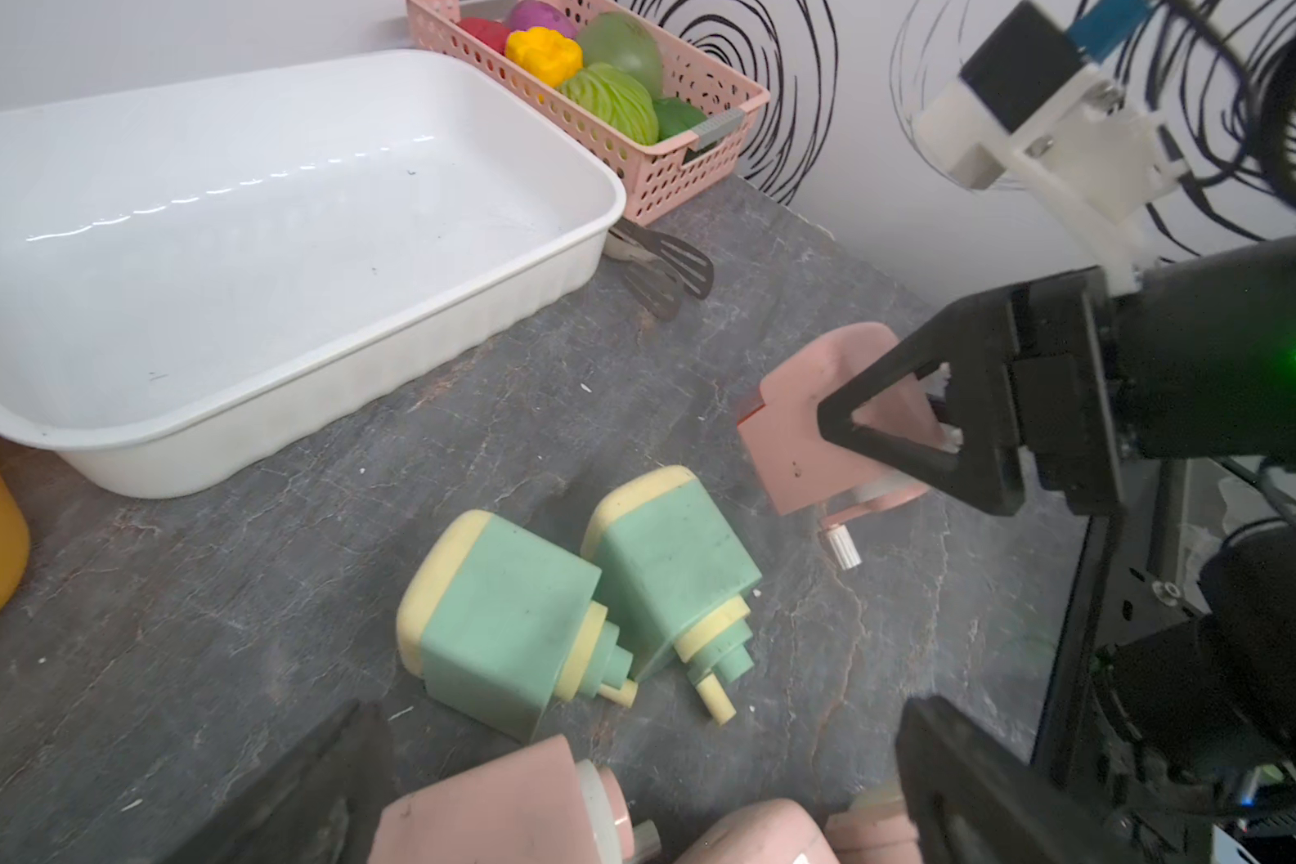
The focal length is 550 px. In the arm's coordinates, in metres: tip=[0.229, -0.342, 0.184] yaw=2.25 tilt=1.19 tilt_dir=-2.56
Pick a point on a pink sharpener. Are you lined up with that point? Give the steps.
Pink sharpener: at (489, 832)
Where the gripper would land if it went straight down: (562, 805)
Error right in the picture ~ -0.021 m
Error up in the picture ~ -0.007 m
Picture right, in the arm's axes = (cos(yaw), sin(yaw)) = (cos(2.25), sin(2.25)) = (-0.628, 0.778)
Picture up, in the arm's axes = (-sin(yaw), cos(yaw)) = (-0.778, -0.628)
Move = error right * picture right + error up * picture up = -0.021 * (-0.628, 0.778) + (-0.007) * (-0.778, -0.628) = (0.019, -0.012) m
Target = tip + move = (0.229, -0.342) + (0.019, -0.012) = (0.248, -0.354) m
Distance to move = sqrt(0.019**2 + (-0.012)**2) = 0.022 m
Lined up (within 0.02 m)? 0.022 >= 0.02, so no
